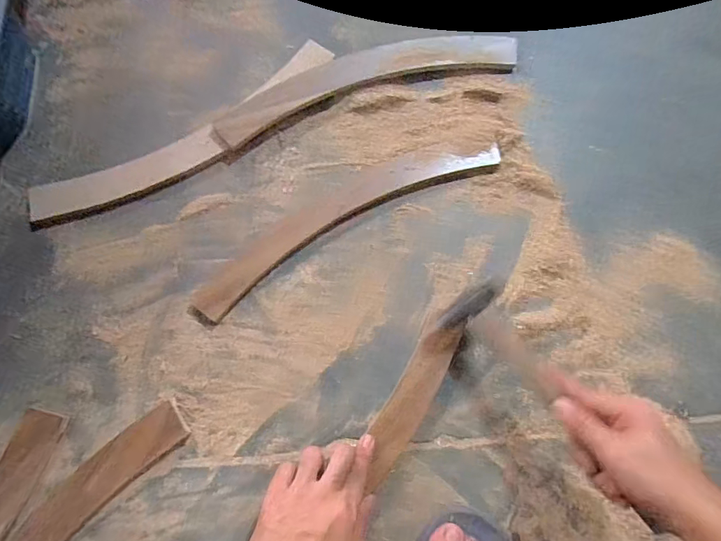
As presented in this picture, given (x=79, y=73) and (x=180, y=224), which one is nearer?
(x=180, y=224)

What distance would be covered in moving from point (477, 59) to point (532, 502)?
579 mm

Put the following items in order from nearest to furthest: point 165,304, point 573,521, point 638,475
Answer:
point 638,475
point 573,521
point 165,304

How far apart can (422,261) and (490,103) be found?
0.257 meters

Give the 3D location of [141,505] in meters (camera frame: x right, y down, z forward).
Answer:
(-0.236, 0.254, 0.506)

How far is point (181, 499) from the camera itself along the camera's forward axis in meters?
0.510

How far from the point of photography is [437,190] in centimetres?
62.5

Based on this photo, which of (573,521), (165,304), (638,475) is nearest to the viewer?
(638,475)

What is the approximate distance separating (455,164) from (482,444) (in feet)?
1.150

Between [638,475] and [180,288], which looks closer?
[638,475]

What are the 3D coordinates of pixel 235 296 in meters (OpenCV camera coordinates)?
(-0.153, 0.031, 0.576)

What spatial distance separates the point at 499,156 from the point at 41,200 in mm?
593

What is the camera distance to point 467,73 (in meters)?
0.672

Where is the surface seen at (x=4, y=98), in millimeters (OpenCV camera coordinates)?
(-439, -212, 579)

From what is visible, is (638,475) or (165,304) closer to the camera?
(638,475)

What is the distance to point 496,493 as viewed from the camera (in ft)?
1.708

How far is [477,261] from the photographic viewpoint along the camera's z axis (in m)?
0.598

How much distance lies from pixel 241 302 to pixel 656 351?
0.510 m

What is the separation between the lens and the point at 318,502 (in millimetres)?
439

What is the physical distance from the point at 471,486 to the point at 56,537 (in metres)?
0.446

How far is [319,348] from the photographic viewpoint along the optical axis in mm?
561

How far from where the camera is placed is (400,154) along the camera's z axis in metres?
0.635

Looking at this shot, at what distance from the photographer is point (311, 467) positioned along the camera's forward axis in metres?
0.466
